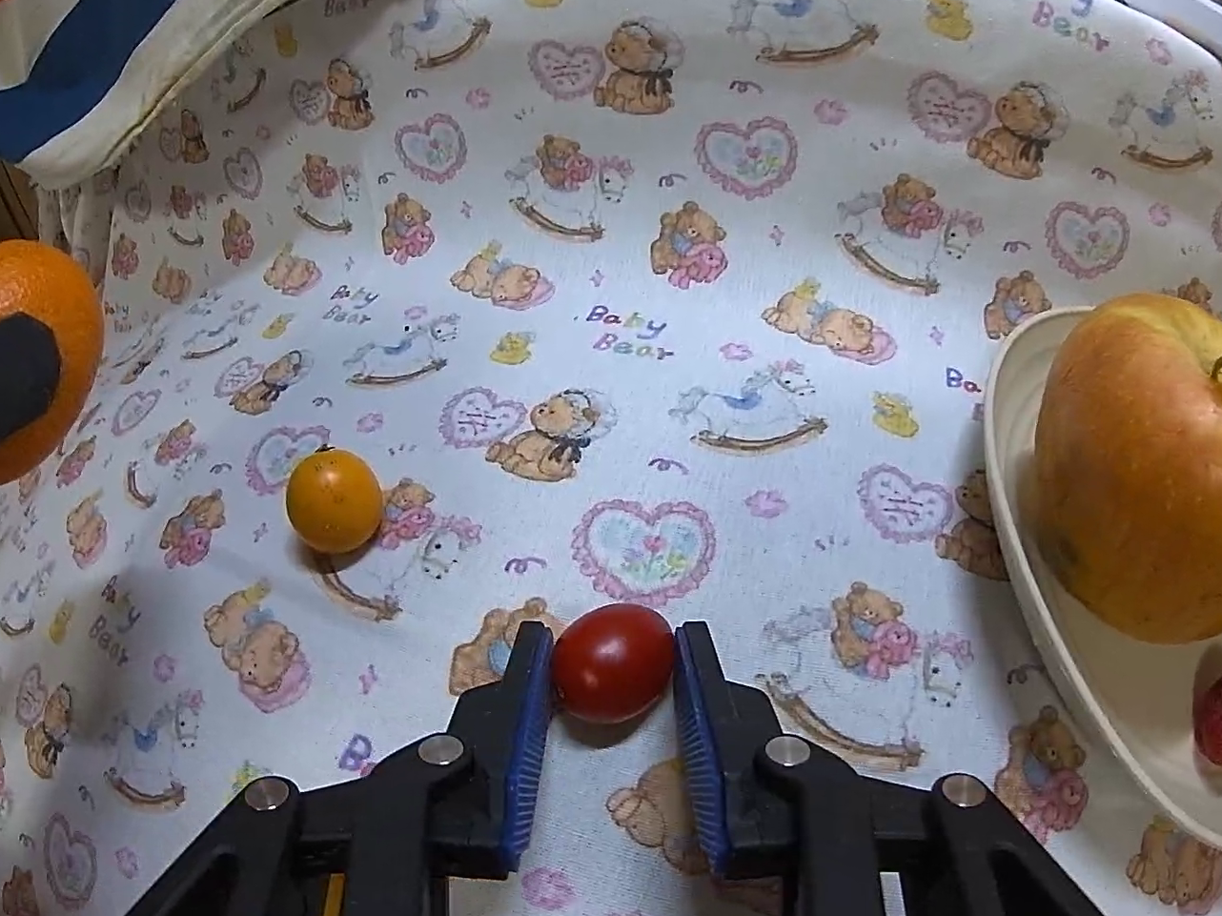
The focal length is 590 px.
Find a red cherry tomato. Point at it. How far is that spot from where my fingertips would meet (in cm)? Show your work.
Where the fingertips would meet: pixel (618, 649), depth ≈ 12.9 cm
Red cherry tomato: pixel (610, 668), depth ≈ 11.2 cm
Ahead = object depth - fingertip depth = 11.2 - 12.9 = -1.7 cm
Right of the fingertips ≈ -0.2 cm
Down from the fingertips ≈ -0.1 cm
Total distance = √(ahead² + right² + down²) = √((-1.7)² + (-0.2)² + (-0.1)²) = 1.7 cm
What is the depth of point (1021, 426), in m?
0.14
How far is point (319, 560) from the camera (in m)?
0.15
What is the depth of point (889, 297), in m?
0.19
